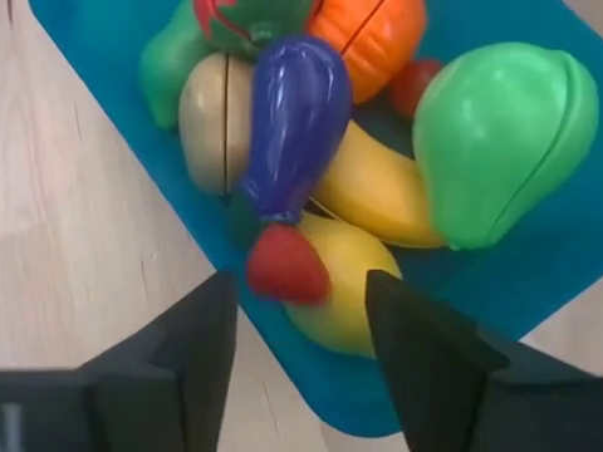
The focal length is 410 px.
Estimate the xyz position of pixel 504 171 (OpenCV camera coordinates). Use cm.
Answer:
(5.9, -1.6, 12.5)

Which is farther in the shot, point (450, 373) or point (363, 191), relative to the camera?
point (363, 191)

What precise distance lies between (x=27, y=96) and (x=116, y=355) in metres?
0.203

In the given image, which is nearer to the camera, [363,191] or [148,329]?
[148,329]

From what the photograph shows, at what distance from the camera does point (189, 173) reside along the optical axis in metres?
0.180

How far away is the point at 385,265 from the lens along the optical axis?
0.474 feet

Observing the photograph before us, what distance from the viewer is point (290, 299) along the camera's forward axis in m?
0.133

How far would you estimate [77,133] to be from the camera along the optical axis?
19.7cm

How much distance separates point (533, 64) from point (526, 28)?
2.6 centimetres

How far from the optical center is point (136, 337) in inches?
2.54

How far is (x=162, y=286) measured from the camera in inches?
7.31

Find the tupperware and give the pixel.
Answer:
(569, 271)

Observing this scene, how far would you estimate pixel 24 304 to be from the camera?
0.185m

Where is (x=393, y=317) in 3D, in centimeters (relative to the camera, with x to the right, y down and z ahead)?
(2.0, 2.0, 9.4)

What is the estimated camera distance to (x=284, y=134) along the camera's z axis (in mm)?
133

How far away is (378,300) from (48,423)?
7.9 cm

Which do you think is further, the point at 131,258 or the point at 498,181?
the point at 131,258

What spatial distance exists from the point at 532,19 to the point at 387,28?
1.75 inches
